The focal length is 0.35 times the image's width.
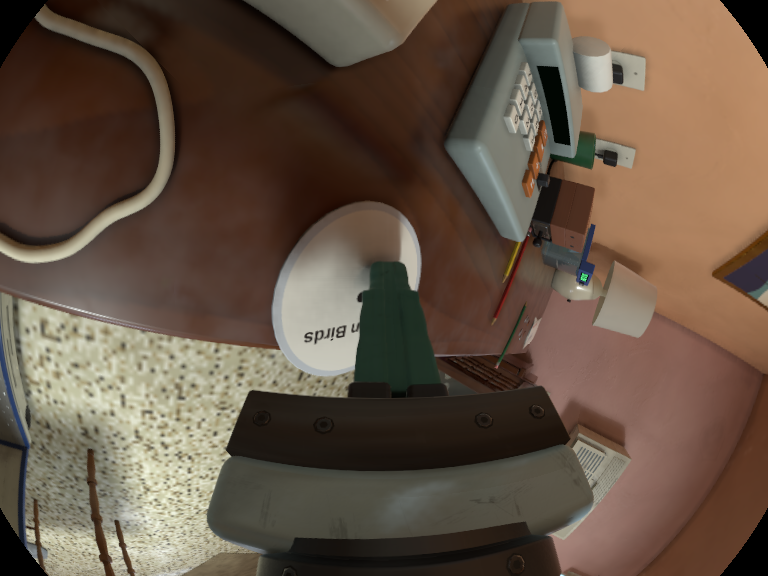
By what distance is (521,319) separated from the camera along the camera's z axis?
2.057ft

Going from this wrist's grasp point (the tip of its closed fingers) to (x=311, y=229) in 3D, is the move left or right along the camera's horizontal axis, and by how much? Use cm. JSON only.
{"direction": "left", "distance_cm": 3.8}

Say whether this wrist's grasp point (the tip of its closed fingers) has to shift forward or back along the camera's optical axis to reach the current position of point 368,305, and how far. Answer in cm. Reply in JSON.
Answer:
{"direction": "back", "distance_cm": 5.0}

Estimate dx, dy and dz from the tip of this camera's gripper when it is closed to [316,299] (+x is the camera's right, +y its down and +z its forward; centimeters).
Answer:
(-4.0, 1.5, -2.4)

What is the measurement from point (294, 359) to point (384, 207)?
4.13 inches

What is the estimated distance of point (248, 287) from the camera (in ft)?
0.374

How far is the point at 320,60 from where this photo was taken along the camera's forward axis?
9.1 centimetres

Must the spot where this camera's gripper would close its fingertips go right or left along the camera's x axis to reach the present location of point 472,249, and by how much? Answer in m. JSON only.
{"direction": "right", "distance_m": 0.089}

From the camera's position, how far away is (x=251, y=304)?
0.387 ft

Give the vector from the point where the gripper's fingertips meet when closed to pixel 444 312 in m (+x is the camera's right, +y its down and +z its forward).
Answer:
(0.060, 0.034, 0.100)

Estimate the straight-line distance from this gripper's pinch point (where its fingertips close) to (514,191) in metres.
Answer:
0.147

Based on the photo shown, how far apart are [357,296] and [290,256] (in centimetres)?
5.6

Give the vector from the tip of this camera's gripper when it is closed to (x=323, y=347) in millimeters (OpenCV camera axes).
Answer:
(-40, 46, -7)

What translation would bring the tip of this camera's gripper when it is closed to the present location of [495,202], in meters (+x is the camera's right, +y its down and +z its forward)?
(0.098, -0.068, 0.050)

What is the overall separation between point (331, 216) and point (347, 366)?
0.107m

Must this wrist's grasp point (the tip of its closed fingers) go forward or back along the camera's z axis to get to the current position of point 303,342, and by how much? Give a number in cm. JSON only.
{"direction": "back", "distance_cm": 2.0}

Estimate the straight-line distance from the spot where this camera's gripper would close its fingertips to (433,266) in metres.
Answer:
0.066

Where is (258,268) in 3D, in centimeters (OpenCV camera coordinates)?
(-5.8, -0.9, 11.5)

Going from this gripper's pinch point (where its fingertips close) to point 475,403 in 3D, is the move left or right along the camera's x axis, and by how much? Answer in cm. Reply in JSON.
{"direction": "right", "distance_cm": 2.0}

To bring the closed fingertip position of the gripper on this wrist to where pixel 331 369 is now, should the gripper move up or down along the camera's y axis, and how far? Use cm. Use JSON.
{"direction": "down", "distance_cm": 6.4}
